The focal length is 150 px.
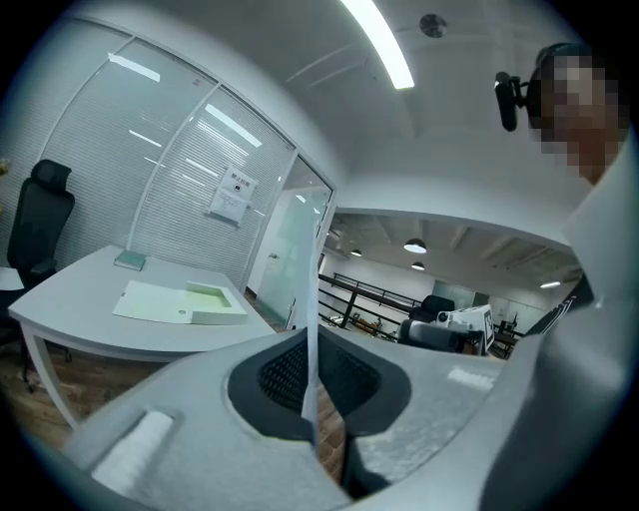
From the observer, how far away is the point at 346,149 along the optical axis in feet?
7.829

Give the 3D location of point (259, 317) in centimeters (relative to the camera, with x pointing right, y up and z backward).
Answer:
(-31.8, -34.6, -75.0)

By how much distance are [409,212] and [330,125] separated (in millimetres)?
1848

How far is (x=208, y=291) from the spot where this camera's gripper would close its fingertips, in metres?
0.921

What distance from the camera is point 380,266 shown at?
6.292 meters

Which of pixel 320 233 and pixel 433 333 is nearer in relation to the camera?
pixel 433 333

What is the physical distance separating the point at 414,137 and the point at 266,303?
3.995 metres

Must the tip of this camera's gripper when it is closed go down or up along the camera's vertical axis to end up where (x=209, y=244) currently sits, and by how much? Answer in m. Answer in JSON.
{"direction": "up", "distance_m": 0.148}

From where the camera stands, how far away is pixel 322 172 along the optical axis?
6.861 ft

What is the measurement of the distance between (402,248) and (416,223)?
1.735 meters

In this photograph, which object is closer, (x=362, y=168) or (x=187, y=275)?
(x=187, y=275)

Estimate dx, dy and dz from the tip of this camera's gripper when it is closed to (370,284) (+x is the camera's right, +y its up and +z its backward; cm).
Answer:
(230.2, -129.0, -617.4)

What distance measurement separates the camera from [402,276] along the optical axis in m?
5.726

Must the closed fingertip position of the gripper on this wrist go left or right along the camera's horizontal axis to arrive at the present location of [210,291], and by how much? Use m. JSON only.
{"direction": "left", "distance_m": 0.634}

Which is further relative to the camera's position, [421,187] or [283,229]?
[283,229]

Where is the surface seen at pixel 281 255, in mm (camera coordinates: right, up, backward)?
(-649, -14, -2606)

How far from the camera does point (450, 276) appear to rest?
4547 millimetres

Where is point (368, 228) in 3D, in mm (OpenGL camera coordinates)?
(1941, 998, -5513)

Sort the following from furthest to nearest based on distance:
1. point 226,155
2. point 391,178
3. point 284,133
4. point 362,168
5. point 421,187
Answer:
1. point 362,168
2. point 391,178
3. point 421,187
4. point 284,133
5. point 226,155

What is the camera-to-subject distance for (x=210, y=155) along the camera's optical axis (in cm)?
102.1

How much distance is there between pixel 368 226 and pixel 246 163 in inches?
191.69

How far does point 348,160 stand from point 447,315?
117.20 inches

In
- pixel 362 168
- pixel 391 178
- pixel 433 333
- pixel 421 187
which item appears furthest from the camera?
pixel 362 168

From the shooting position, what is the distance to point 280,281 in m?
2.520

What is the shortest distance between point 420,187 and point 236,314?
8.040ft

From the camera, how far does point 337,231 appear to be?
227.41 inches

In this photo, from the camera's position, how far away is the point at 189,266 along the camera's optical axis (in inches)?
42.05
